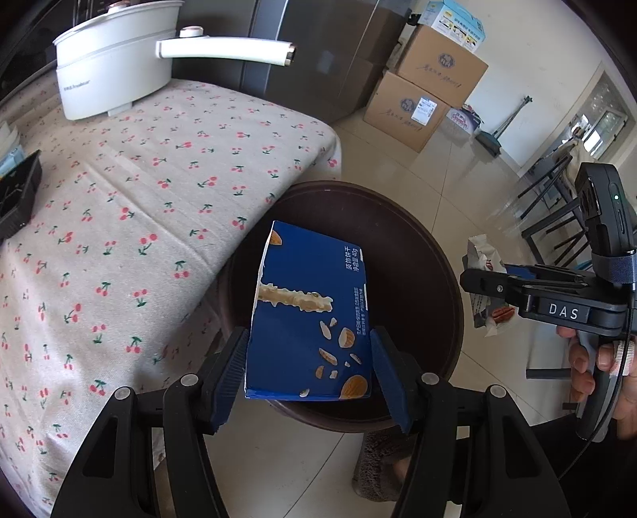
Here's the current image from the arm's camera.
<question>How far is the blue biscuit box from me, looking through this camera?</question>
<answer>10.8 cm</answer>
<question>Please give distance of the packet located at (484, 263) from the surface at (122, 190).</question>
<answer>31.7 cm</answer>
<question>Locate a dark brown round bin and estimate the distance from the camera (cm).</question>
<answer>(418, 247), 29.1 cm</answer>
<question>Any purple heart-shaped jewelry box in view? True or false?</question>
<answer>false</answer>
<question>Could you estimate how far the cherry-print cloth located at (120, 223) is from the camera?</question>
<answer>14.7 cm</answer>
